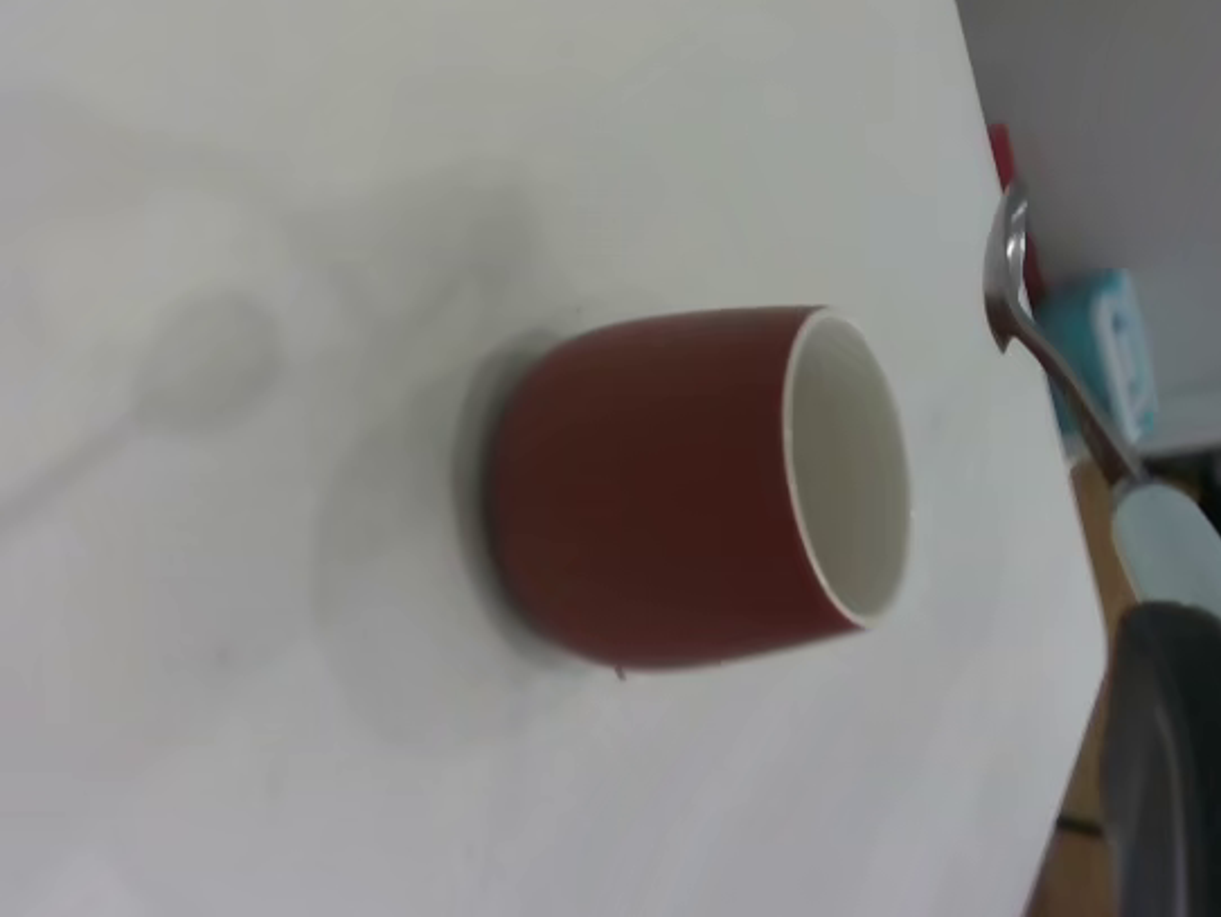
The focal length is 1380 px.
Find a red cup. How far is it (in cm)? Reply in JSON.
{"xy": [699, 499], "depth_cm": 31.1}
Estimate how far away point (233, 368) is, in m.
0.287
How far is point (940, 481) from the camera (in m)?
0.655
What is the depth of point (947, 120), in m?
0.762
